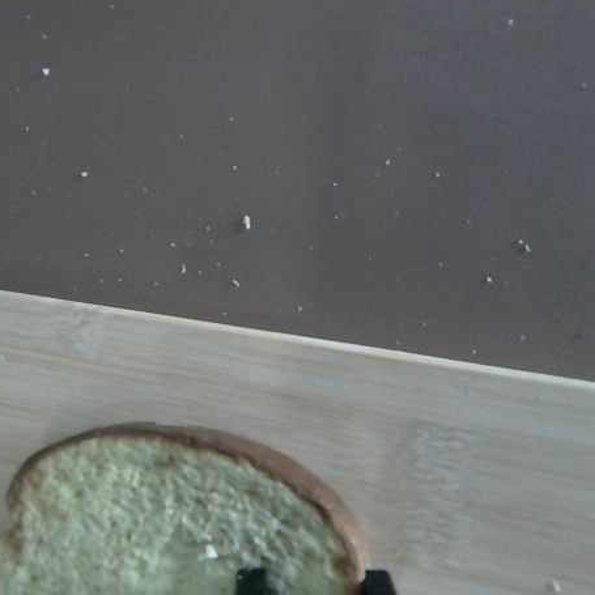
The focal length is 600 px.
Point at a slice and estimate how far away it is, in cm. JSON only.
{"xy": [124, 509], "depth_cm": 16.4}
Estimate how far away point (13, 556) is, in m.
0.170
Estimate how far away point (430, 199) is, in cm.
18.5
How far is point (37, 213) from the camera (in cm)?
21.8
